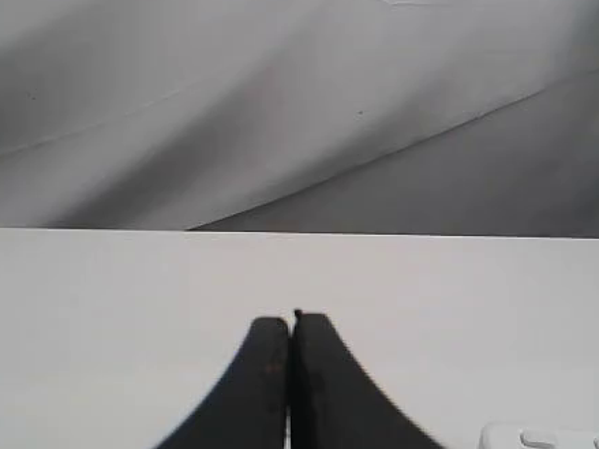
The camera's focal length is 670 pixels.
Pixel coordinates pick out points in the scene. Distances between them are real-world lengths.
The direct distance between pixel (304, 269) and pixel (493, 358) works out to 19.6 cm.
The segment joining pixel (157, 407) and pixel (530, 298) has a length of 34.6 cm.
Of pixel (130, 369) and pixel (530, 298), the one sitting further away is pixel (530, 298).
